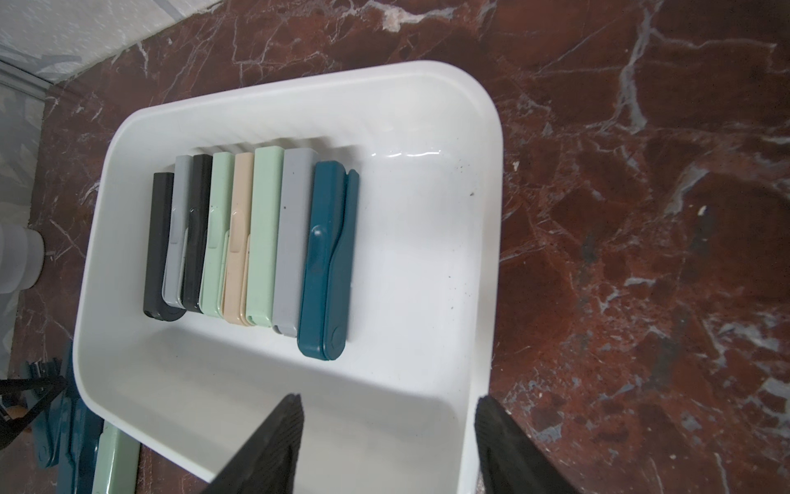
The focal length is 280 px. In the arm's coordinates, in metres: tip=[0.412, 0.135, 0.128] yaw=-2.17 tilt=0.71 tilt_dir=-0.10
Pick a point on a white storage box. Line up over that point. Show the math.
White storage box: pixel (187, 381)
Spot straight below the gripper: (447, 347)
Gap right in the picture: about -0.254 m
Gap up in the picture: about -0.048 m
Picture right, in the arm's axes = (cos(yaw), sin(yaw)) = (cos(-2.17), sin(-2.17)) = (-0.564, -0.826)
Picture up, in the arm's axes = (-sin(yaw), cos(yaw)) = (0.826, -0.564)
Move = gap right * picture right + gap up * picture up = -0.254 * (-0.564, -0.826) + (-0.048) * (0.826, -0.564) = (0.104, 0.237) m
Target = tip + move = (0.412, 0.135) + (0.104, 0.237) = (0.516, 0.372) m
Distance to move = sqrt(0.104^2 + 0.237^2) = 0.259 m
Lined up before moving (within 0.02 m)? 0.259 >= 0.02, so no
